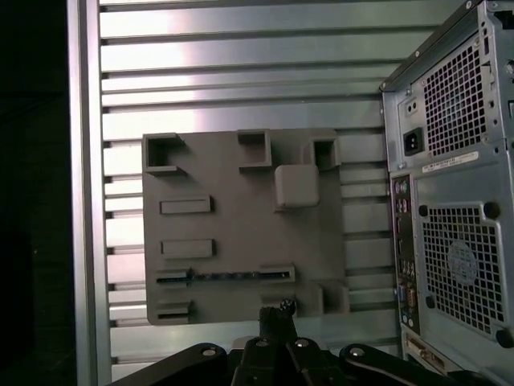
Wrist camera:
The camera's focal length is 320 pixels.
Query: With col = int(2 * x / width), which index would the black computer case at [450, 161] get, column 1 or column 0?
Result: column 1
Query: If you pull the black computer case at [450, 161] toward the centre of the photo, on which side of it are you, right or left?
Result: left
